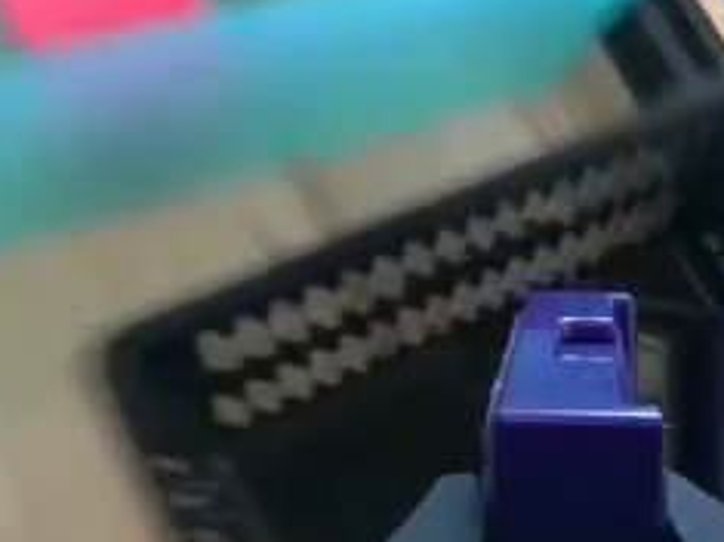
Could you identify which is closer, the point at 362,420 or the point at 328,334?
the point at 328,334

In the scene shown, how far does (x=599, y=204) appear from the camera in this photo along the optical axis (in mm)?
208

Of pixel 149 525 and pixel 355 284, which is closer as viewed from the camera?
pixel 355 284

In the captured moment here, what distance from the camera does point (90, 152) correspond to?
21.0cm

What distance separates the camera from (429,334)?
21.4 centimetres

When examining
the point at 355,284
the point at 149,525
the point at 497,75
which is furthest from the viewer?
the point at 497,75

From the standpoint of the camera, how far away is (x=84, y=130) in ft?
0.662

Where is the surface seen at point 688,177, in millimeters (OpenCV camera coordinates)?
(74, -21, 218)

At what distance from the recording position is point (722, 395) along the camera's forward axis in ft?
0.662

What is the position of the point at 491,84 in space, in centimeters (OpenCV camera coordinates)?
(3.3, -4.6, 25.0)

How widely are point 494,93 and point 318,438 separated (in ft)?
0.333

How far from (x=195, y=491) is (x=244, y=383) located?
24 mm

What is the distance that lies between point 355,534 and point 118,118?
9.6cm

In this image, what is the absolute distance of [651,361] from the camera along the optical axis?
0.220 m

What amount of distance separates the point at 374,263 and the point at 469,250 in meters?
0.023

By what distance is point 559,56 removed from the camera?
25.0 cm

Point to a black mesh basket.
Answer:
(716, 374)

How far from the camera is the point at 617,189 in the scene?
0.208 metres
